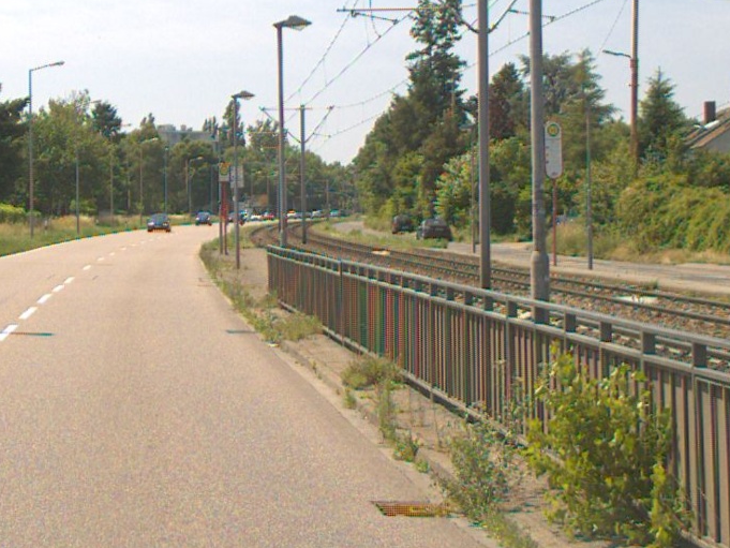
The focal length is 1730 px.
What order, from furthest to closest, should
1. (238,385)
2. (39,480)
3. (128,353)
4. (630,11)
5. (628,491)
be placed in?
(630,11) → (128,353) → (238,385) → (39,480) → (628,491)

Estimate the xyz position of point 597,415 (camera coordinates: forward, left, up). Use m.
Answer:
(8.24, -1.06, -0.62)

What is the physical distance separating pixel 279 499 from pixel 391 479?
1.00 meters

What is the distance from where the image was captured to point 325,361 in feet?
56.0

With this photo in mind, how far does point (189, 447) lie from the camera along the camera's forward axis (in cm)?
1133

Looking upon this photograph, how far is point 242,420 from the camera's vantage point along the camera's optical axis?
504 inches

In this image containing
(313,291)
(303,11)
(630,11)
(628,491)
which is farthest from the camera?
(630,11)

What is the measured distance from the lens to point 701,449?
7.89 meters

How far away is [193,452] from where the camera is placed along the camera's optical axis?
1117 centimetres

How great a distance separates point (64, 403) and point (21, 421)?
1308 millimetres

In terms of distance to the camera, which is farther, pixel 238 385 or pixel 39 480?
pixel 238 385

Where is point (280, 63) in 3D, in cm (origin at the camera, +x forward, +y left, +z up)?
(2907, 141, 337)

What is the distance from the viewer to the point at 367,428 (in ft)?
40.9

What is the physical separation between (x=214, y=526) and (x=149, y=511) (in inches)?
19.0

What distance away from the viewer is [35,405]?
13371 mm

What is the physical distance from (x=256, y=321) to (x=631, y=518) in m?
16.6

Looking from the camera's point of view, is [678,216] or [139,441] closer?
[139,441]

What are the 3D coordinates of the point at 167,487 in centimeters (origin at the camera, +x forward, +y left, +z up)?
(969, 110, -114)

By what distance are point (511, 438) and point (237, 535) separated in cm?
187

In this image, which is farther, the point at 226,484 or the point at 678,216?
the point at 678,216

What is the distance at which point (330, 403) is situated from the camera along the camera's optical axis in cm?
1400

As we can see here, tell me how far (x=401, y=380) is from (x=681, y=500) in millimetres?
7434

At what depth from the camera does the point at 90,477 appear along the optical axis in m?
10.0
